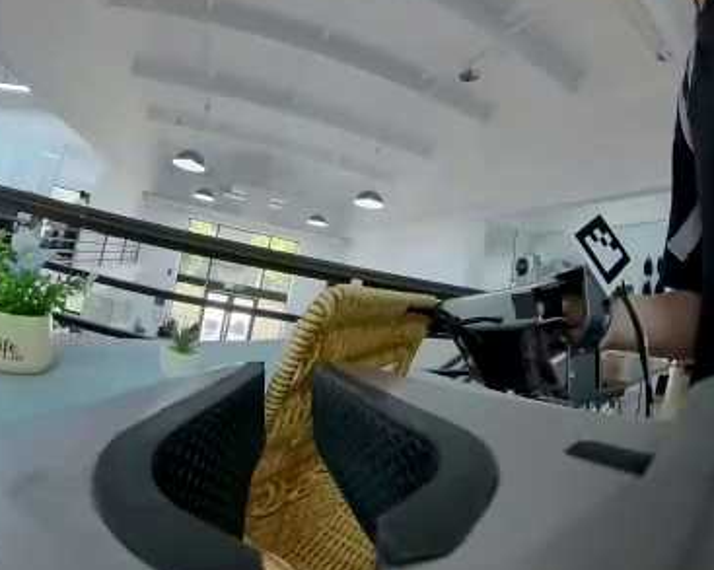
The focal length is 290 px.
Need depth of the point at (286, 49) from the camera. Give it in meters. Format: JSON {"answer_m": 2.897}
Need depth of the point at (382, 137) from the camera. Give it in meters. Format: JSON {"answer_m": 4.658}
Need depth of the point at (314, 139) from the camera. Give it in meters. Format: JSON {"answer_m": 4.863}
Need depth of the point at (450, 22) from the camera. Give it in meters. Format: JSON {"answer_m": 2.376}
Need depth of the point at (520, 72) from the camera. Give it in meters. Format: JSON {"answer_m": 2.868}
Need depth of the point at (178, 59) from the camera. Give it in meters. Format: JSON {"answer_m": 2.875}
